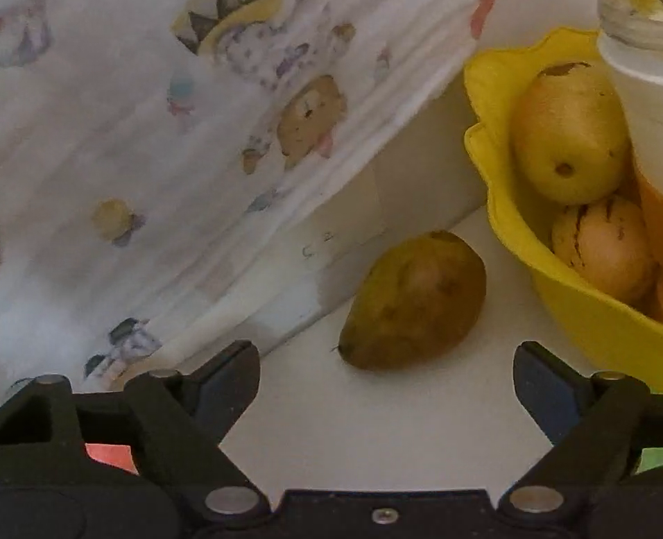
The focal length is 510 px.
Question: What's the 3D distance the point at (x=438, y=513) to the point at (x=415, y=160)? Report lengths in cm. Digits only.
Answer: 20.5

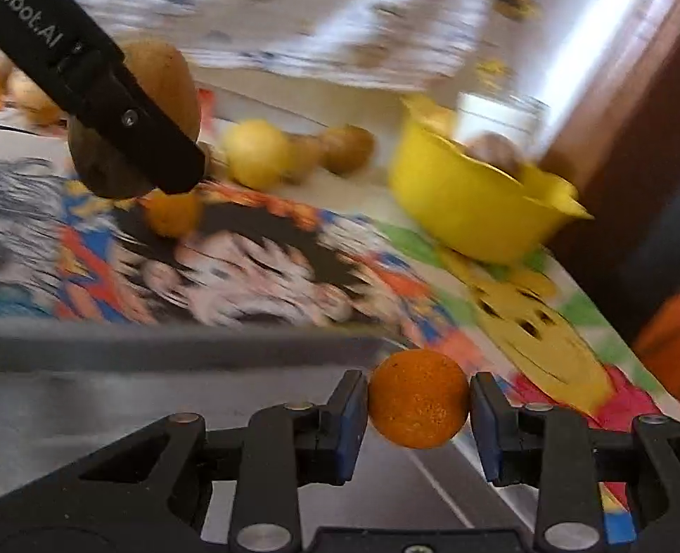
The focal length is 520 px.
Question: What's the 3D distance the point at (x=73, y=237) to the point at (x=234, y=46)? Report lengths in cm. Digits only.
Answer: 26.5

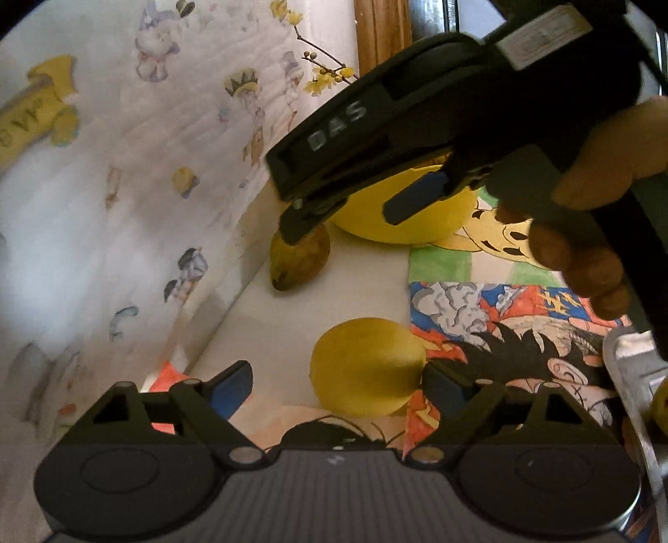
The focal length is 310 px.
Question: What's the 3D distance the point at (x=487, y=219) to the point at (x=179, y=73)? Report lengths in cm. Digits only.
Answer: 36.2

